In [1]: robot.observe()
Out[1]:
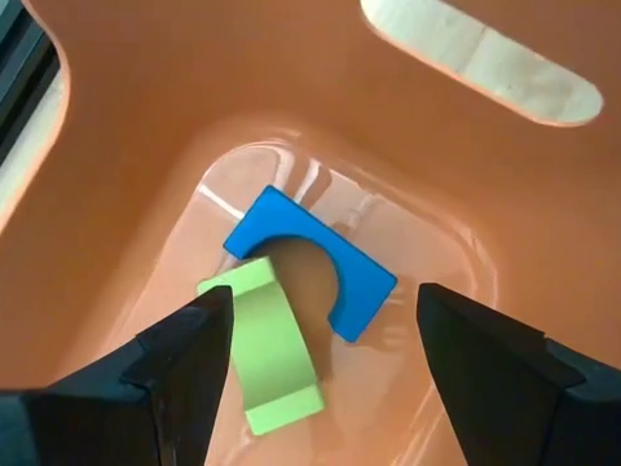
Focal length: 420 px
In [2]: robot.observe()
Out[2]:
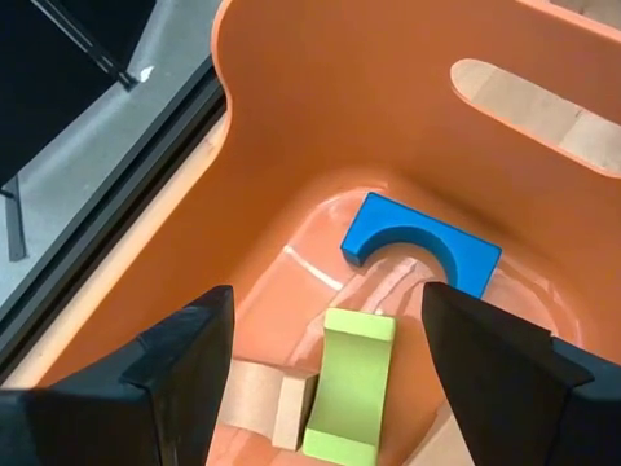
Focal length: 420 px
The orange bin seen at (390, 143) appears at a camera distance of 184 mm.
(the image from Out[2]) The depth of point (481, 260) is 171 mm.
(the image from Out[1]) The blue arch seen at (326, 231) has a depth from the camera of 154 mm.
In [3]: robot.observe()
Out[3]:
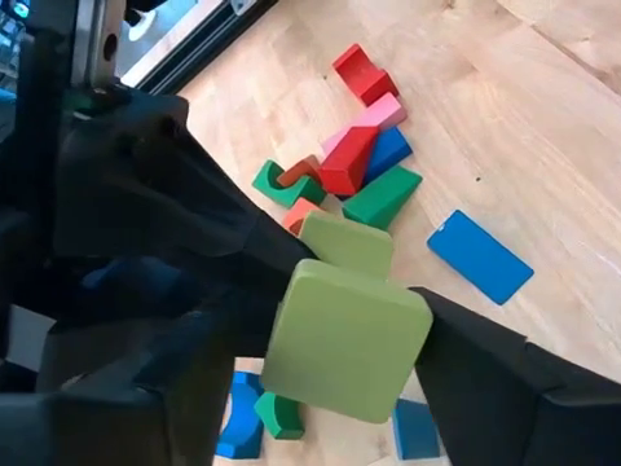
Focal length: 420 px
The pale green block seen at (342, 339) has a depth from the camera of 87 mm.
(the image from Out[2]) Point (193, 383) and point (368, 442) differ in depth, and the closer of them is point (193, 383).
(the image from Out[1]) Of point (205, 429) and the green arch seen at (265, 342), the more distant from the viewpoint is the green arch seen at (265, 342).
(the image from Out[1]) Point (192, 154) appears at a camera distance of 174 mm.
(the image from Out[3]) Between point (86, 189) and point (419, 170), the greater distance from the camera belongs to point (419, 170).
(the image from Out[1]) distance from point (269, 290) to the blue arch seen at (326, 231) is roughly 30 mm
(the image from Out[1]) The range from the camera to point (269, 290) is 154 mm.
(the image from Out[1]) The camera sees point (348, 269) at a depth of 154 mm.
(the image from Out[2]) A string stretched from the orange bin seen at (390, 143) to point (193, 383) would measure 139 mm.
